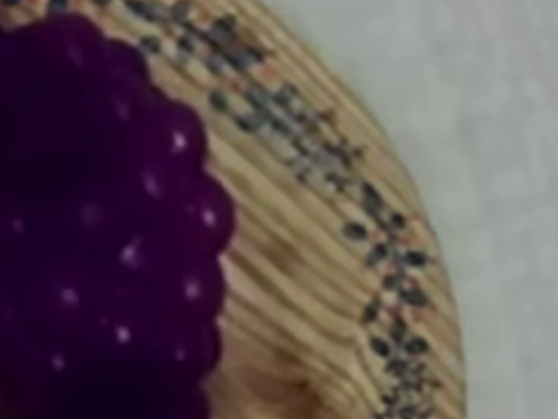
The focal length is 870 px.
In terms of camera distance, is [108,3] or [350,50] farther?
[350,50]

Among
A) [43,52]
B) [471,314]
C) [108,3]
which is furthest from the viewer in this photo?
[471,314]

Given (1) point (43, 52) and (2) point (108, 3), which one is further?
(2) point (108, 3)

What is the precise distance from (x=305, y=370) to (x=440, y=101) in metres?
0.098

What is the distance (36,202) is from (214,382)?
0.297ft

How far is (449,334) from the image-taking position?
0.262 m

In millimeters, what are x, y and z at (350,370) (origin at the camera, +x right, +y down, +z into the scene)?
(21, 47, 251)

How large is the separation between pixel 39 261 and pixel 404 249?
119 millimetres

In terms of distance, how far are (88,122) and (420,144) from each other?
0.422 ft

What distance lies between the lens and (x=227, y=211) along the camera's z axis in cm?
19.6

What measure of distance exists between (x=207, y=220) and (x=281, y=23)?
0.076m

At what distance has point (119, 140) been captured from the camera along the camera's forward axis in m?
0.180

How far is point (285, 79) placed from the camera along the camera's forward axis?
0.242 meters

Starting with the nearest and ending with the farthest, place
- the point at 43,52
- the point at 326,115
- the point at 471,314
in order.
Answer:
the point at 43,52, the point at 326,115, the point at 471,314

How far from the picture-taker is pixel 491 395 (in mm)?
284

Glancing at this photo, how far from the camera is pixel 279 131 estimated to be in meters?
0.241

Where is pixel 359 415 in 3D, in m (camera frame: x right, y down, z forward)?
(0.025, 0.060, 0.252)

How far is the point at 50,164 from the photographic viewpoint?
0.174 metres

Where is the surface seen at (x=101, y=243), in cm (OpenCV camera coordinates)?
(-3.7, 0.7, 17.8)

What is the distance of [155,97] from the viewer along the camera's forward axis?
7.36 inches

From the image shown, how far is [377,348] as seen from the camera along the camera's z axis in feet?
0.831

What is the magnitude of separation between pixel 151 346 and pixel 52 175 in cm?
4.4

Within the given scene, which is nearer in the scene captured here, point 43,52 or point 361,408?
point 43,52
